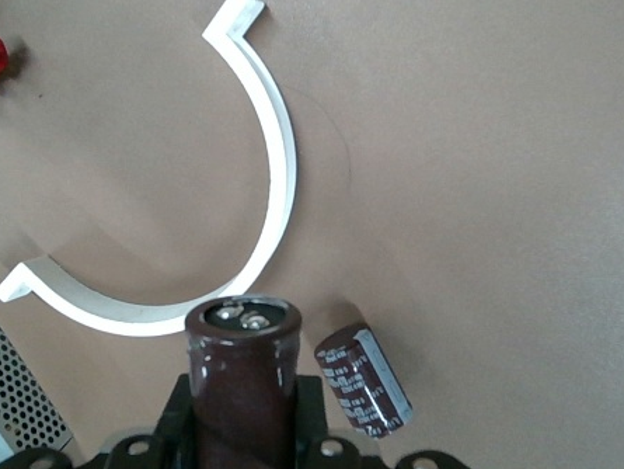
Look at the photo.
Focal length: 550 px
[request] Find which of the spot at (167, 90) and the upright capacitor located at (240, 367) lies farther from the camera.
[reply] The spot at (167, 90).
[request] Tell me the distance from the viewpoint to the spot at (125, 412). [mm] Roughly is fine. Write numbers in words.
[reply] Three hundred seven millimetres.
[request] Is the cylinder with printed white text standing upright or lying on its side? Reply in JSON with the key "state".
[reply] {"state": "lying on its side"}
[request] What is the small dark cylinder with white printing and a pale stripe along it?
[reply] It is an electrolytic capacitor.
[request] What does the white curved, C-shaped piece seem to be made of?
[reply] It seems to be made of white plastic.
